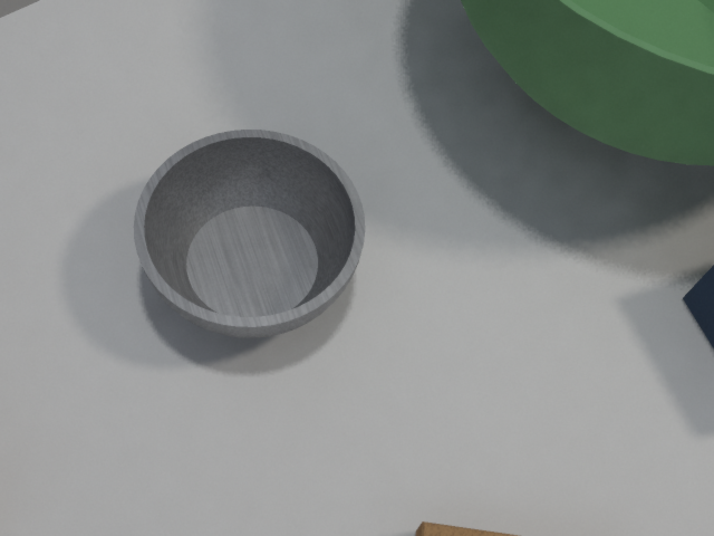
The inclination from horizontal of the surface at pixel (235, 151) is 81°.
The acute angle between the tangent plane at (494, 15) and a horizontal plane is 80°.
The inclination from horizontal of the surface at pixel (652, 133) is 73°.
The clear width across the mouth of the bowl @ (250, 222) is 8.1 centimeters.
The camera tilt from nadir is 29°.
